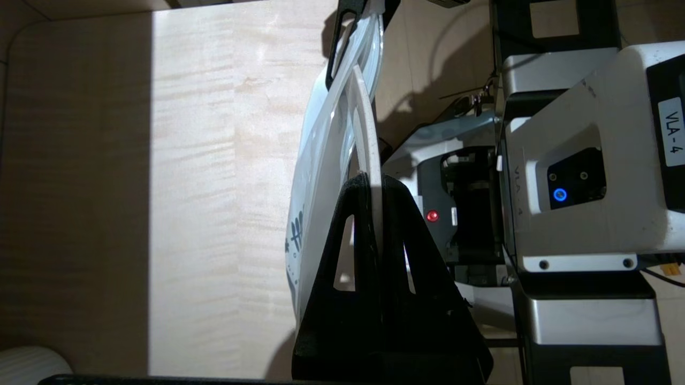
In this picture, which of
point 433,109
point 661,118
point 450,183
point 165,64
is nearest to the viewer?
point 661,118

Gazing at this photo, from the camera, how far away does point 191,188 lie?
0.32 meters

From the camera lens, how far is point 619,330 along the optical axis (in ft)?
1.32

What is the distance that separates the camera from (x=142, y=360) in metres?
0.30

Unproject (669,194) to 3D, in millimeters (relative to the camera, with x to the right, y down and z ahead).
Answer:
(197, -2, 207)

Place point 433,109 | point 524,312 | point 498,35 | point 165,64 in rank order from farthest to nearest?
point 433,109 > point 498,35 > point 524,312 > point 165,64

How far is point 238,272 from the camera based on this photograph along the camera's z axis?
310 millimetres

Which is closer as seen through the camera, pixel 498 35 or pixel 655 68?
pixel 655 68

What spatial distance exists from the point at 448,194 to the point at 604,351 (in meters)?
0.47

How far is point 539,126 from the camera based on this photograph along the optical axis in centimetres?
37.6

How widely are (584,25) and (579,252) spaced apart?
1.131 ft

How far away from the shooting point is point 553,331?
41.0cm

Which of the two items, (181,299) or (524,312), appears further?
(524,312)

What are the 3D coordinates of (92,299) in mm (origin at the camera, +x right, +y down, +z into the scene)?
(-226, 92, 313)

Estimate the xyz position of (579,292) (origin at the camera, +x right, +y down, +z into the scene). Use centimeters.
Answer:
(28.8, 11.5, 41.8)

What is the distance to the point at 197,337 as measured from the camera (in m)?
0.30

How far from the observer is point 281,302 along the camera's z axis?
0.30m

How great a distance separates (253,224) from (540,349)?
367 mm

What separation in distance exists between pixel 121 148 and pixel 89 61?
9.9cm

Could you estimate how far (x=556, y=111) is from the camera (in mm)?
337

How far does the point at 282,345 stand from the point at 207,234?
11.8 cm

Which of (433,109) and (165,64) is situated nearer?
(165,64)

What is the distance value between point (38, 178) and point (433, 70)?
3.533 ft
